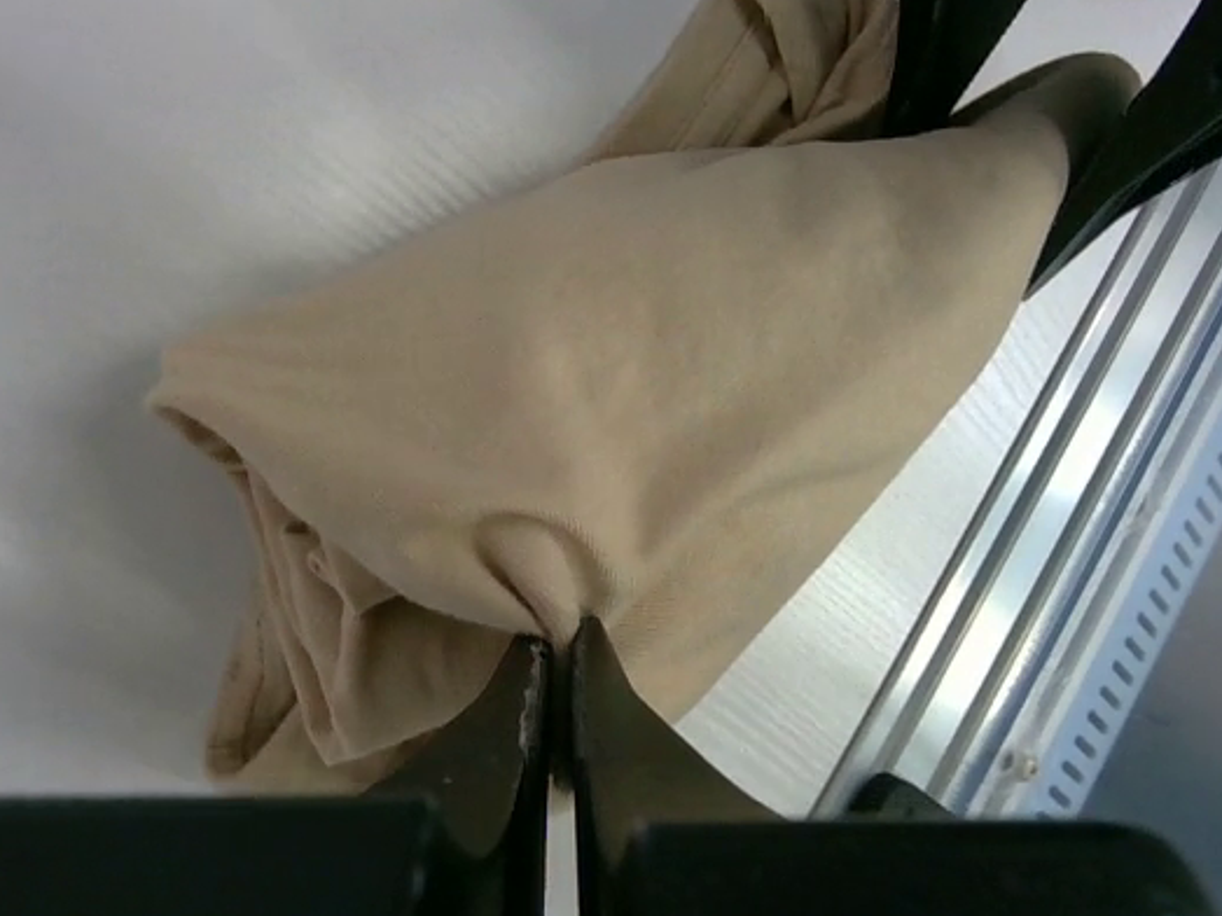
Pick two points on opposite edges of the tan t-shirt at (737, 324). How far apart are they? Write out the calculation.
Actual size ≈ 24.5 cm
Endpoints: (232, 661), (1127, 66)
Apparent size = sqrt((1127 - 232)^2 + (661 - 66)^2) = 1075 px
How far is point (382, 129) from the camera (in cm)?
19.5
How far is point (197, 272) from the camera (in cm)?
18.2
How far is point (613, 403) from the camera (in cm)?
15.6
